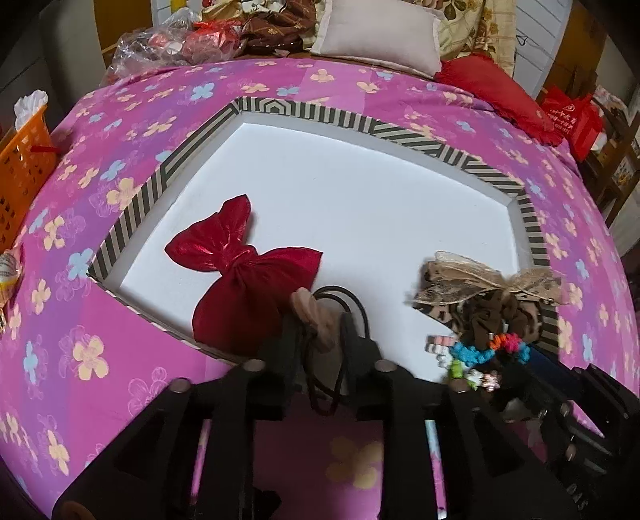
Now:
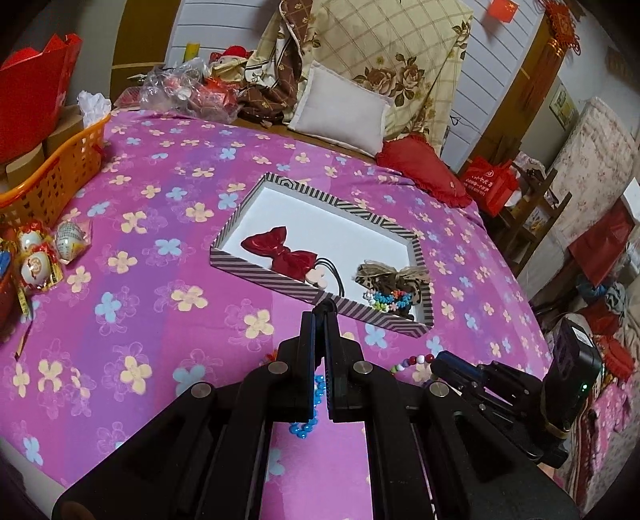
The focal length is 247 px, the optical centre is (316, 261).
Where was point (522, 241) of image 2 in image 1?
[608, 195]
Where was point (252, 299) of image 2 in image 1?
[168, 370]
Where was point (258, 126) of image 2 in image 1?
[268, 57]
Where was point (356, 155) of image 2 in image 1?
[408, 75]
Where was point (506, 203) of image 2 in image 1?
[592, 146]
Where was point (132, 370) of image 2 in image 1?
[55, 448]
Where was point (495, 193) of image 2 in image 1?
[580, 132]
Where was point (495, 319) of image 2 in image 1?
[608, 332]
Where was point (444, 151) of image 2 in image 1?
[515, 76]
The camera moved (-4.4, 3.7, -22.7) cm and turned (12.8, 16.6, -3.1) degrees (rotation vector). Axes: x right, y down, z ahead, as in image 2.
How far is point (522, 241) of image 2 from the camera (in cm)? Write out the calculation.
In image 1: (608, 195)
Lens distortion: too large to triangulate
Depth by eye ≈ 118.2 cm
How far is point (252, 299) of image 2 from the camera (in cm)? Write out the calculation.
In image 1: (168, 370)
Lens distortion: too large to triangulate
Depth by eye ≈ 30.2 cm
